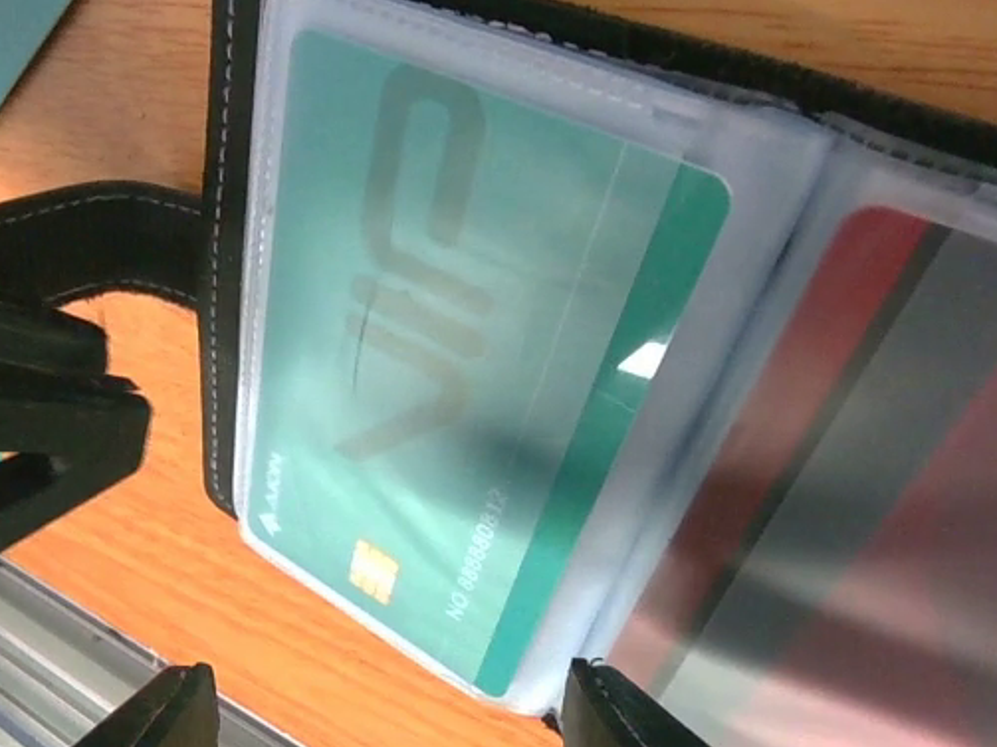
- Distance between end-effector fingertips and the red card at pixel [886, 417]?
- approx 6 cm
